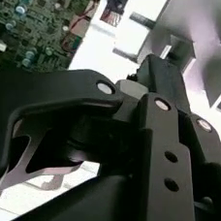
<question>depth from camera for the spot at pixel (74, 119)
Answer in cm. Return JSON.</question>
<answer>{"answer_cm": 11.1}</answer>
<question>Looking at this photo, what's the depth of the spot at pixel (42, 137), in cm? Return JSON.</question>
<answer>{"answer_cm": 10.6}</answer>
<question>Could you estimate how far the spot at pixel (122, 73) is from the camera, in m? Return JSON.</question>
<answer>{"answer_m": 0.403}</answer>
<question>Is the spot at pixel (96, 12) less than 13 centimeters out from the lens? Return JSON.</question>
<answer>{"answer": false}</answer>
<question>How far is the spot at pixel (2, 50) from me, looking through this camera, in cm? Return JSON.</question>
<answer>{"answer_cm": 35.9}</answer>
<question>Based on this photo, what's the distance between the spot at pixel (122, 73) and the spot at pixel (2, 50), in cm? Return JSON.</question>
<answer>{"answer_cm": 12.2}</answer>
